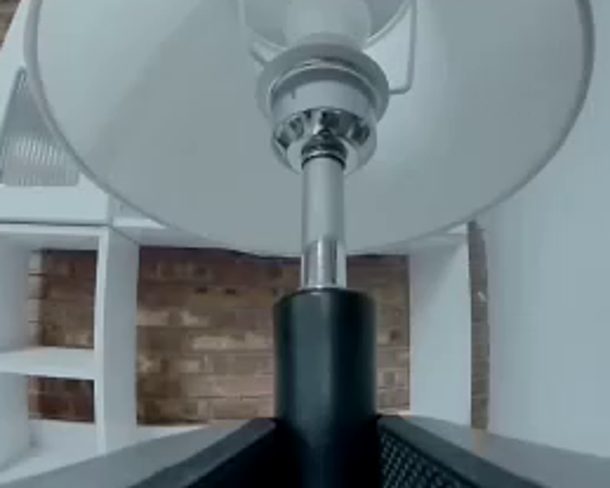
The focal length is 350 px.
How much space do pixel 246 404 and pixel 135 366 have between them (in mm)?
291

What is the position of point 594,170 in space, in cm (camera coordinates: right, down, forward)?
(69.6, -17.4, 70.3)

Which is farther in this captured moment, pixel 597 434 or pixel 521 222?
pixel 521 222

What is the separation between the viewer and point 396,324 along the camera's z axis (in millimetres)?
970

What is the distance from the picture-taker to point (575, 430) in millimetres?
705

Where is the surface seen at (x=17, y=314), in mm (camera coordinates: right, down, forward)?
(-634, 158, 661)

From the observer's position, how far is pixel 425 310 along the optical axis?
85.3cm

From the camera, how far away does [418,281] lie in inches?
34.91

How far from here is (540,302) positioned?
0.861 m

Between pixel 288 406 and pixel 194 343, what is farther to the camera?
pixel 194 343

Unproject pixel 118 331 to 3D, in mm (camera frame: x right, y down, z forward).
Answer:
(-354, 167, 628)

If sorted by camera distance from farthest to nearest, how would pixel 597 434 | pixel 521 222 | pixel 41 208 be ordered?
pixel 521 222 → pixel 597 434 → pixel 41 208

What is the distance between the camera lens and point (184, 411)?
823mm

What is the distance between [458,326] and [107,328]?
0.686 metres

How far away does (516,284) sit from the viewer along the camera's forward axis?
952 millimetres

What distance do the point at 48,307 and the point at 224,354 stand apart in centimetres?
46.7

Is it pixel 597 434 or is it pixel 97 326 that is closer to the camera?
pixel 97 326

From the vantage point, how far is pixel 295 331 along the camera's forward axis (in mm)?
109

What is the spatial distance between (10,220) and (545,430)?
4.312ft

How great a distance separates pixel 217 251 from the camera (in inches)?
35.01

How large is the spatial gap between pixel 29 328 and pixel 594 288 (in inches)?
54.73

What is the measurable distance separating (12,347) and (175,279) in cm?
40.5

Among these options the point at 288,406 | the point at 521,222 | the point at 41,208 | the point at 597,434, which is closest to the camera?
the point at 288,406
